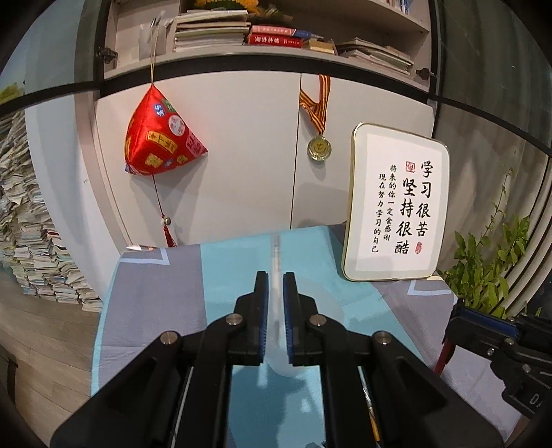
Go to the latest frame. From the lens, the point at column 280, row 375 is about 19cm away.
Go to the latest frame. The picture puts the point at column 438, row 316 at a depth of 24cm.
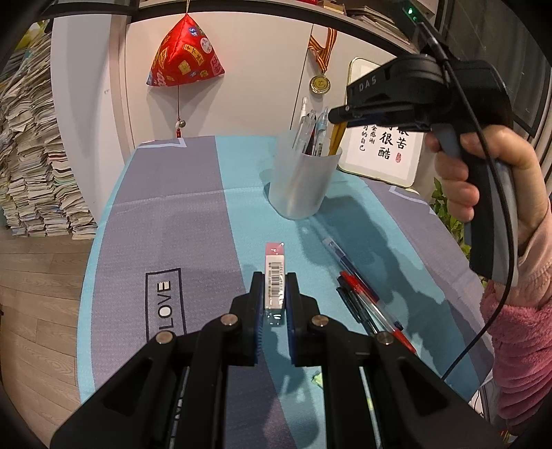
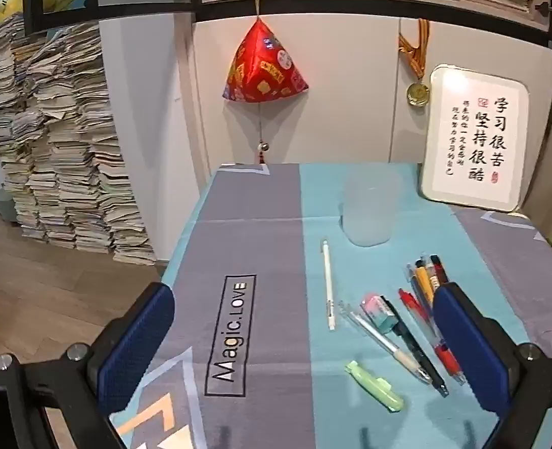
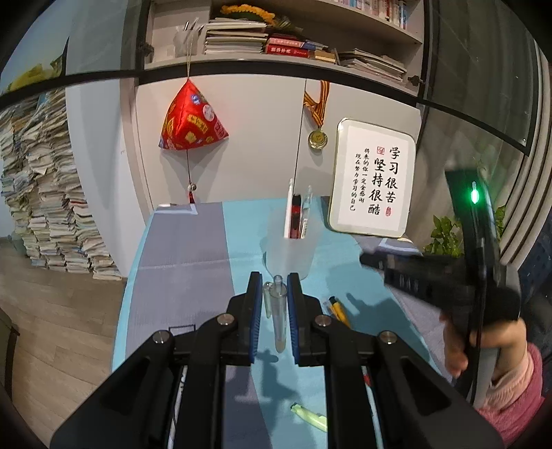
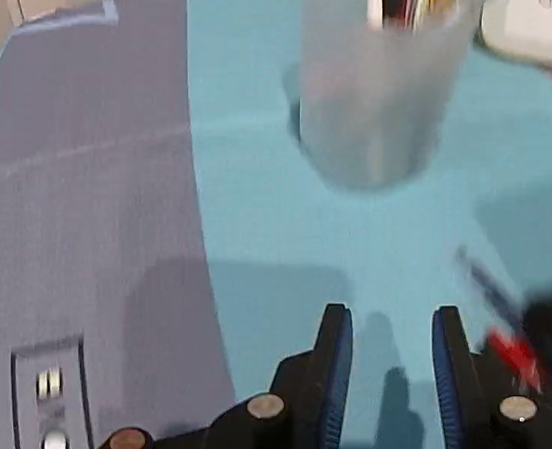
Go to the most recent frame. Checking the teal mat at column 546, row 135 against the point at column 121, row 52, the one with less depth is the teal mat at column 546, row 135.
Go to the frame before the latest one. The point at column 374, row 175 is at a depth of 41cm.
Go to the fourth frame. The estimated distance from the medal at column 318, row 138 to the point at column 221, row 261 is 51cm.
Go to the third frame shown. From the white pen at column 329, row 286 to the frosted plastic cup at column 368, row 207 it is 11cm.
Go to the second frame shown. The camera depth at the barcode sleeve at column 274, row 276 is 12cm.
